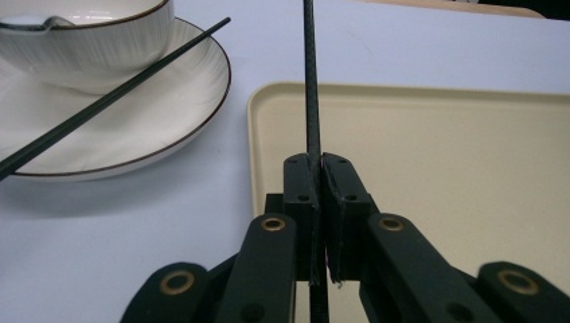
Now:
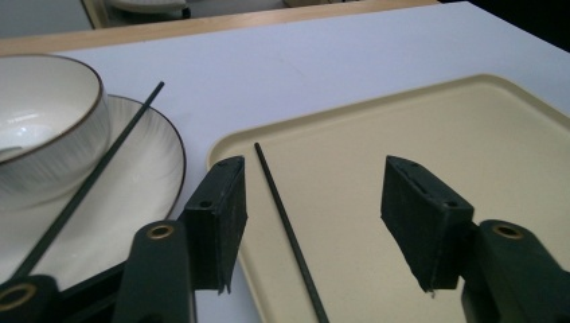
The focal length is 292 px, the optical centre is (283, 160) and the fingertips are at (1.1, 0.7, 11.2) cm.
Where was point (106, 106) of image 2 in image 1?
[170, 21]
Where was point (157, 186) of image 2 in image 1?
[195, 109]
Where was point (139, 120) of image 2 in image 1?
[197, 44]
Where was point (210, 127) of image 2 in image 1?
[262, 74]
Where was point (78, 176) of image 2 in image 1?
[125, 74]
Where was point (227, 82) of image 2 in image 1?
[292, 39]
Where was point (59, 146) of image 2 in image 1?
[117, 31]
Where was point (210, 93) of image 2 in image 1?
[272, 44]
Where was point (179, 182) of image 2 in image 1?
[213, 109]
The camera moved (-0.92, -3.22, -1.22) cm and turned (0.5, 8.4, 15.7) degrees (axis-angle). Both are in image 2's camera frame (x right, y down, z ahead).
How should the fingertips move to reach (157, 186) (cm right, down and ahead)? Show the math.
Match in image 1: (195, 109)
Lens distortion: small
Corrected for the turn = (195, 109) rotated by (-0.5, -8.4, -15.7) degrees = (135, 142)
Disparity in y = 142 - 186 = -44 px
Pixels from centre = 142 - 160 = -18 px
Depth = (focal length · move down - pixels from centre · move ahead) / disparity = (292 · (-3.22) - (-18) · (-1.22)) / (-44) = (-940.24 - 21.96) / (-44) = -962.2 / (-44) = 21.9 cm
Right of the camera = (x - centre x) · depth / focal length = (157 - 283) · 21.9 / 292 = -9.4 cm
Down from the camera = (y - centre y) · depth / focal length = (186 - 160) · 21.9 / 292 = 1.9 cm
From the fingertips = (right, down, depth) - fingertips = (-9.4, 1.9, 21.9) - (1.1, 0.7, 11.2) = (-10.5, 1.2, 10.7) cm
Between the fingers? no
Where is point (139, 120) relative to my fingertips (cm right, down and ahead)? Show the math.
Match in image 1: (197, 44)
Lens distortion: small
Corrected for the turn = (197, 44) rotated by (-0.5, -8.4, -15.7) degrees = (118, 75)
Disparity in y = 75 - 120 = -45 px
Pixels from centre = 75 - 160 = -85 px
Depth = (focal length · move down - pixels from centre · move ahead) / disparity = (292 · (-3.22) - (-85) · (-1.22)) / (-45) = (-940.24 - 103.7) / (-45) = -1043.94 / (-45) = 23.2 cm
Right of the camera = (x - centre x) · depth / focal length = (139 - 283) · 23.2 / 292 = -11.4 cm
Down from the camera = (y - centre y) · depth / focal length = (120 - 160) · 23.2 / 292 = -3.2 cm
From the fingertips = (right, down, depth) - fingertips = (-11.4, -3.2, 23.2) - (1.1, 0.7, 11.2) = (-12.5, -3.9, 12.0) cm
Between the fingers? no
